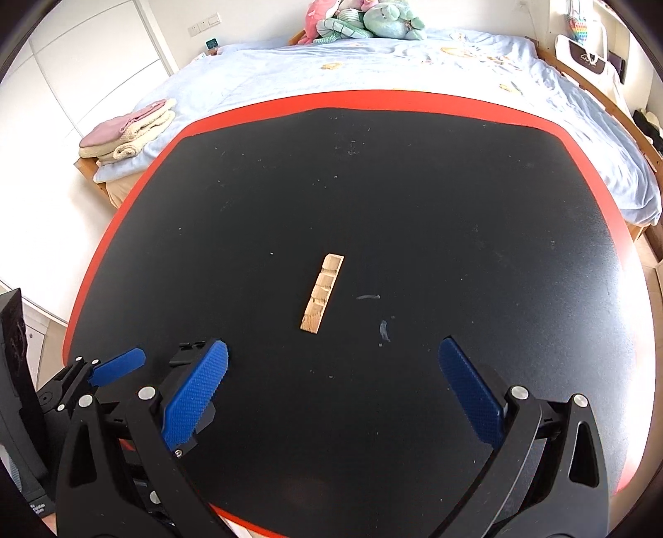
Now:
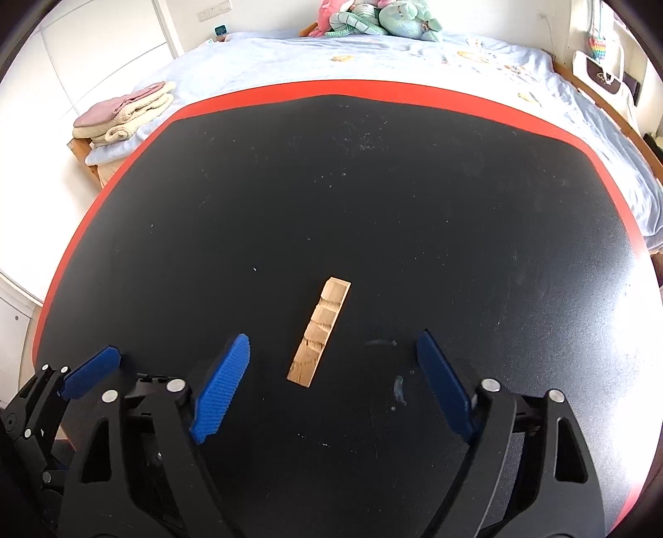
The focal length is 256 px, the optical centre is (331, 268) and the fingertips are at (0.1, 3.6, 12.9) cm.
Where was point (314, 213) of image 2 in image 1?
[314, 209]
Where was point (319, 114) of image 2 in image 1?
[314, 127]
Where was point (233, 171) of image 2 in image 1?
[245, 180]
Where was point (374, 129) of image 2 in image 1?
[359, 137]
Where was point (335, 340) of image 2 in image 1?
[334, 296]
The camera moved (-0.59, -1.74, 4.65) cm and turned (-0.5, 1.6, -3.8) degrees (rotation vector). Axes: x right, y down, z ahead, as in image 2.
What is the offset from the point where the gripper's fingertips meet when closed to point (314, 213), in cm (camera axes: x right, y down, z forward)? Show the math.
In image 1: (314, 209)
Lens distortion: small
Without the rotation = (314, 209) rotated by (0.5, -1.6, 3.8) degrees = (311, 205)
Shift in y = 205 - 213 = -8 px, too small to triangulate
Estimated depth ≈ 16.6 cm
Right of the camera = (x - centre x) × depth / focal length = (314 - 331) × 16.6 / 256 = -1.1 cm
Down from the camera = (y - centre y) × depth / focal length = (213 - 268) × 16.6 / 256 = -3.6 cm
From the fingertips = (right, down, depth) - fingertips = (-1.1, -3.6, 16.6) - (0.1, 3.6, 12.9) = (-1.2, -7.2, 3.7) cm
Between the fingers? no
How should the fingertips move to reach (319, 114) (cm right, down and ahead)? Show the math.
In image 1: (314, 127)
Lens distortion: too large to triangulate
Estimated depth ≈ 23.7 cm
Right of the camera ≈ -1.3 cm
Down from the camera ≈ -16.4 cm
From the fingertips = (right, down, depth) - fingertips = (-1.3, -16.4, 23.7) - (0.1, 3.6, 12.9) = (-1.4, -20.0, 10.8) cm
Between the fingers? no
